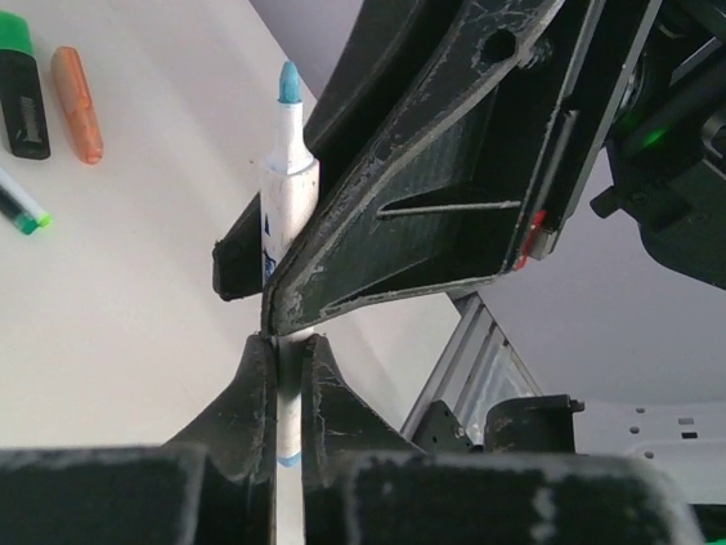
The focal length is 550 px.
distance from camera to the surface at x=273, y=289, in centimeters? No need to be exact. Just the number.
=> 12
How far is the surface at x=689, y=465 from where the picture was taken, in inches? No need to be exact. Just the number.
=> 14
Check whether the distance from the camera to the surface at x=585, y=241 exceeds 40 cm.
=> yes
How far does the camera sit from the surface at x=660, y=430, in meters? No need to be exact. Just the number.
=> 0.37
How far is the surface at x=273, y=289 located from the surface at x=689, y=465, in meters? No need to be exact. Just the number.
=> 0.34
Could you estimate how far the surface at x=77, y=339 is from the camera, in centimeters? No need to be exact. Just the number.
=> 31
